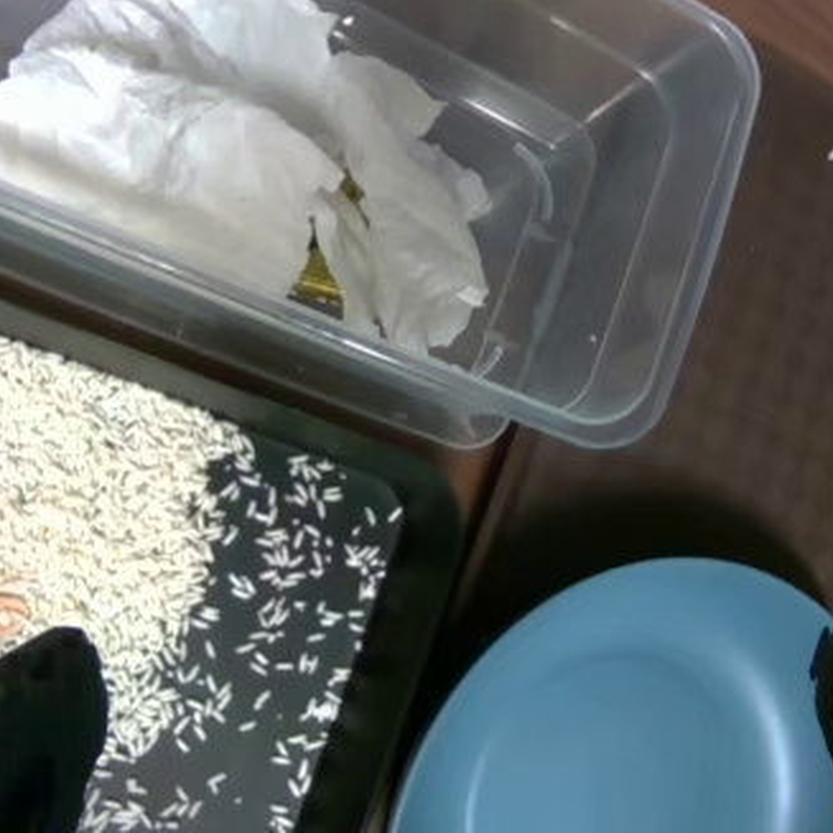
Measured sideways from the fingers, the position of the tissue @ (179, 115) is 7.3 centimeters left.
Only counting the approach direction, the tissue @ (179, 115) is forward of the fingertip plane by 15.8 centimeters.
